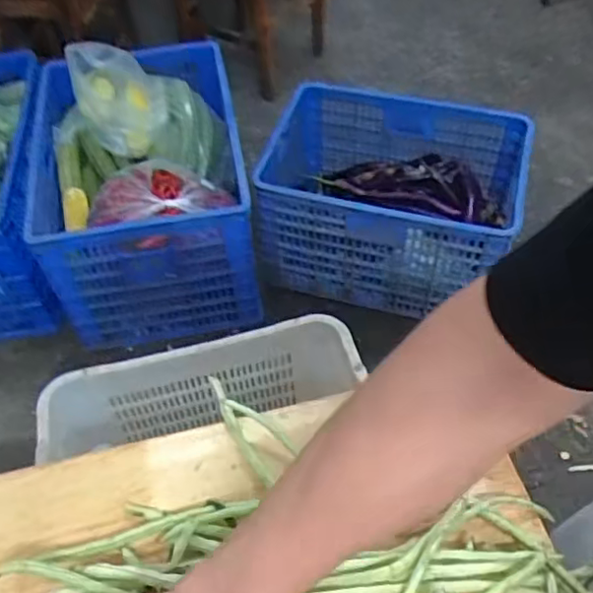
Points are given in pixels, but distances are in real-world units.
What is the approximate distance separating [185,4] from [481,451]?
8.142ft

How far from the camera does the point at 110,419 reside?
129.3cm

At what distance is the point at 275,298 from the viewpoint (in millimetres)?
1678

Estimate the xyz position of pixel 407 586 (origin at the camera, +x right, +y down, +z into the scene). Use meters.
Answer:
(0.084, 0.219, 0.476)

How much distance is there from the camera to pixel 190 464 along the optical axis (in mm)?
601

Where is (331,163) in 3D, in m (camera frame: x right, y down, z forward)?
(0.097, -0.369, 1.745)

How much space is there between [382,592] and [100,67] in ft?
4.416

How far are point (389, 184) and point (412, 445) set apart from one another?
4.865 ft

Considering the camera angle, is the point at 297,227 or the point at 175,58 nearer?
the point at 297,227

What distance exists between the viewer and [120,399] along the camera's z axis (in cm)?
127.6

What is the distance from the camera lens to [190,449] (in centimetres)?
60.6

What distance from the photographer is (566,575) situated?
0.508 meters

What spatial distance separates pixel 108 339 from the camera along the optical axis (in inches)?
61.01

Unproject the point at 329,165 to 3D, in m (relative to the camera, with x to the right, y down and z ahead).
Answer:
(0.092, -0.363, 1.753)

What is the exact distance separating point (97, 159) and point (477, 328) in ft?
4.671

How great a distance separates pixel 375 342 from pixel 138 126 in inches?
36.88

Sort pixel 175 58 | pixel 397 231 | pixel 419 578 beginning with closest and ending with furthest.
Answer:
pixel 419 578, pixel 397 231, pixel 175 58

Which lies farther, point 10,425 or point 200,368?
point 10,425

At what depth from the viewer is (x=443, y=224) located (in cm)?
134.3

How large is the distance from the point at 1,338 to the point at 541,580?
144.0cm

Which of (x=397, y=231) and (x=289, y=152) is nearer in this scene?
(x=397, y=231)

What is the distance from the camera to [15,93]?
66.81 inches

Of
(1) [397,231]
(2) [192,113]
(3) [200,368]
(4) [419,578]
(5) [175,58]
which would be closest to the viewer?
(4) [419,578]
